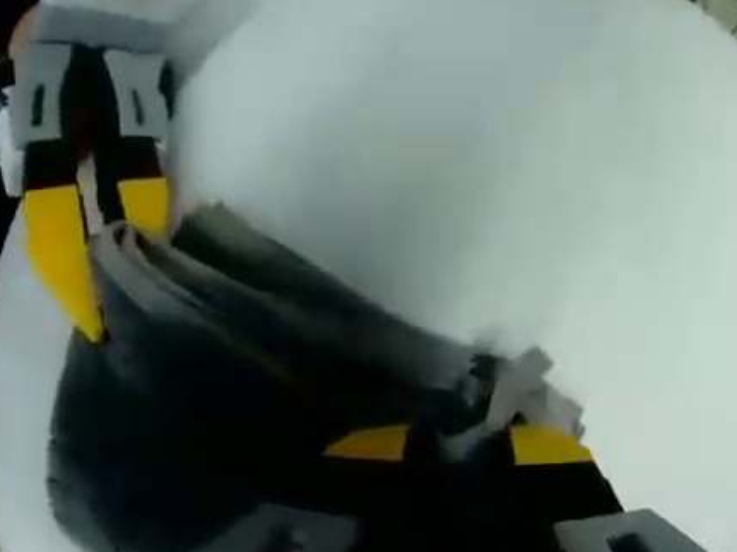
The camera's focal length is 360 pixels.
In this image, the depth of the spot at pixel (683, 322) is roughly 13.3 cm.
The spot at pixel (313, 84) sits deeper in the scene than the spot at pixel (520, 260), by 2.3 cm.
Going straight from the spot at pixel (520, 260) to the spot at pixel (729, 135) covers 21.4 cm.
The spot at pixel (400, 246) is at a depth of 15.0 cm.
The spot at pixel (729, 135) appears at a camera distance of 15.0 cm.
